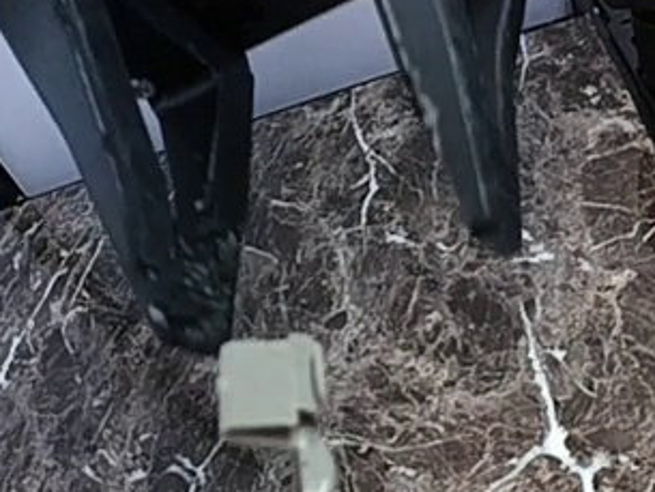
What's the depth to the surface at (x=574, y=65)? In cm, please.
58.3 centimetres
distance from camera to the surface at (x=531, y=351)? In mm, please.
414 millimetres
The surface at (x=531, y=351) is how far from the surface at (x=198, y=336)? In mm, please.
343 millimetres
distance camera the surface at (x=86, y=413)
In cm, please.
52.3 centimetres
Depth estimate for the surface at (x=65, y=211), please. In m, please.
0.762 metres
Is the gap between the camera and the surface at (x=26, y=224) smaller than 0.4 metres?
No
